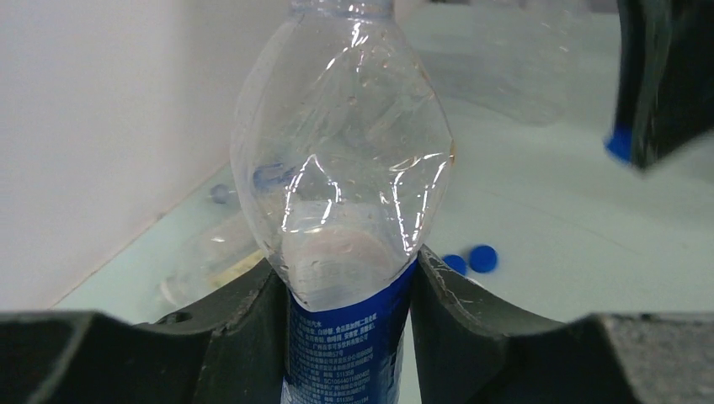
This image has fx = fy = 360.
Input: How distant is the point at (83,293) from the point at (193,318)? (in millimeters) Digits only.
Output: 651
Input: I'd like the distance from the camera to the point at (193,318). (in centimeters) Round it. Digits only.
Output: 7
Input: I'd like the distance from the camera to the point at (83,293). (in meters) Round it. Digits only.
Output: 0.57
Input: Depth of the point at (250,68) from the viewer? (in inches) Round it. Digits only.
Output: 26
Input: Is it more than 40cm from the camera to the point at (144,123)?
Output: Yes
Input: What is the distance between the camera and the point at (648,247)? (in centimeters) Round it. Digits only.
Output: 35
